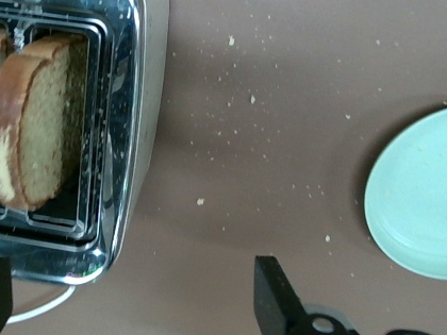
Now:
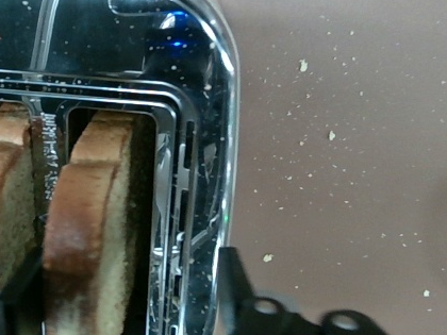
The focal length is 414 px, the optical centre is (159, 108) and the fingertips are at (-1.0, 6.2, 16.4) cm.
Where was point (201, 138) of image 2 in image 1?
[117, 52]
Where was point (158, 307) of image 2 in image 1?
[86, 178]
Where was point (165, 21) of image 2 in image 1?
out of view
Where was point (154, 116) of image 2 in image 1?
[87, 36]
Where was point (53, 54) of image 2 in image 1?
out of view
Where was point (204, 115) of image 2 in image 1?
[119, 36]
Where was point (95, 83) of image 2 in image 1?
[51, 11]
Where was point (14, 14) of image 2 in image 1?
out of view
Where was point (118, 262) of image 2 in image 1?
[50, 135]
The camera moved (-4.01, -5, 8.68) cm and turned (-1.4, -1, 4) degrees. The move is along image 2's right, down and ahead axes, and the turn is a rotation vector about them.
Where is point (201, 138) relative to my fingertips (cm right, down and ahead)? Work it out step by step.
Match in image 1: (117, 52)
Lens distortion: small
With the camera's turn undone = (117, 52) rotated by (1.4, 1, -4) degrees = (120, 45)
Parallax in y = 45 - 138 = -93 px
Pixels from centre = 45 - 108 = -63 px
Depth = (focal length × move down - pixels from centre × move ahead) / parallax = (414 × (-5) - (-63) × 8.68) / (-93) = (-2070 - (-546.84)) / (-93) = -1523.16 / (-93) = 16.4 cm
Right of the camera = (x - centre x) × depth / focal length = (201 - 159) × 16.4 / 414 = 1.7 cm
Down from the camera = (y - centre y) × depth / focal length = (138 - 108) × 16.4 / 414 = 1.2 cm
Offset = (right, down, depth) - fingertips = (1.7, 1.2, 16.4) - (-1.0, 6.2, 16.4) = (2.7, -5.0, 0.0) cm
Between the fingers? no
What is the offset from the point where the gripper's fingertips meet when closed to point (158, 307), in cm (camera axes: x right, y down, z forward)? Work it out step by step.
Match in image 1: (86, 178)
Lens distortion: small
With the camera's turn undone = (86, 178) rotated by (1.4, 1, -4) degrees = (98, 172)
Parallax in y = 172 - 307 = -135 px
Pixels from centre = 172 - 108 = 64 px
Depth = (focal length × move down - pixels from centre × move ahead) / parallax = (414 × (-5) - 64 × 8.68) / (-135) = (-2070 - 555.52) / (-135) = -2625.52 / (-135) = 19.4 cm
Right of the camera = (x - centre x) × depth / focal length = (158 - 159) × 19.4 / 414 = 0.0 cm
Down from the camera = (y - centre y) × depth / focal length = (307 - 108) × 19.4 / 414 = 9.3 cm
Offset = (right, down, depth) - fingertips = (0.0, 9.3, 19.4) - (-1.0, 6.2, 16.4) = (1.0, 3.1, 3.0) cm
Between the fingers? no
